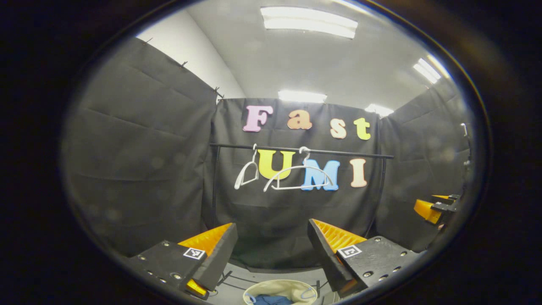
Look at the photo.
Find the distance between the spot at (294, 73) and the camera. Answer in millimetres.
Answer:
About 2294 millimetres from the camera.
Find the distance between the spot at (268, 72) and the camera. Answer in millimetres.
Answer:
Its depth is about 2362 millimetres.
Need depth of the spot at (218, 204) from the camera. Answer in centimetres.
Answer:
Its depth is about 114 centimetres.
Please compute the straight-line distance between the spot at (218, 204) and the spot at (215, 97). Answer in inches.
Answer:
Just about 56 inches.
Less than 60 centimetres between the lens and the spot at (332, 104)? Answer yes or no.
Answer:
no
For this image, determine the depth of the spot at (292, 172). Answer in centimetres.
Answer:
Around 124 centimetres.
